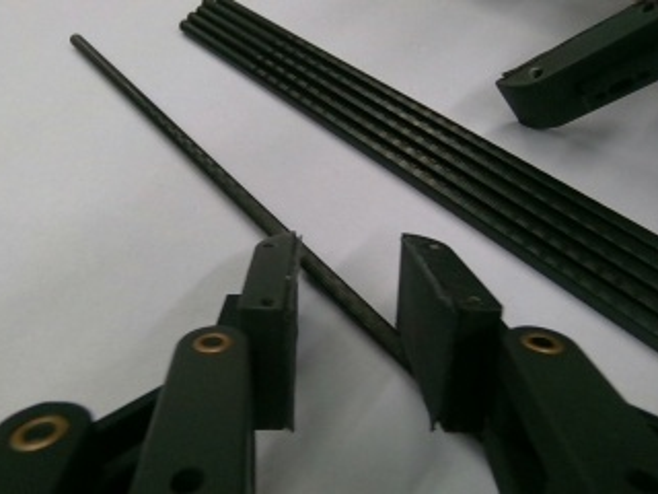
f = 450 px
[request] Is it the case that the spot at (397, 93) is closer to the camera than the spot at (128, 223)?
[reply] Nope
[request] Which is closer to the camera if you compare the single black rod near (214, 175) and the spot at (311, 431)?
[reply] The spot at (311, 431)
[request] Any idea how far the single black rod near (214, 175) is from the spot at (397, 93)?
[reply] Approximately 64 millimeters
